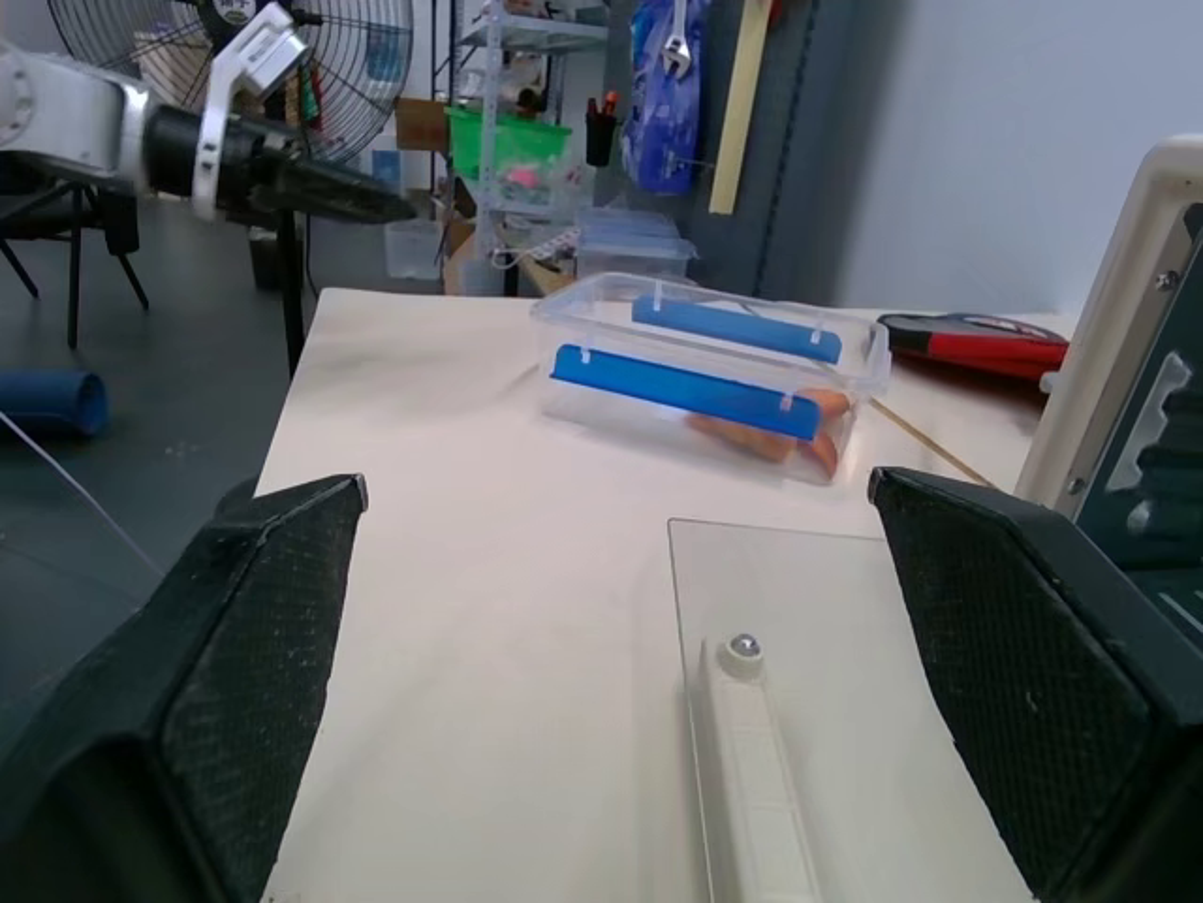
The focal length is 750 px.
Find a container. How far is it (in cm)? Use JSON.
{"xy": [749, 384], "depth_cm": 39.4}
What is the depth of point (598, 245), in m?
1.159
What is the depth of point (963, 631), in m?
0.080
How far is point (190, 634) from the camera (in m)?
0.061
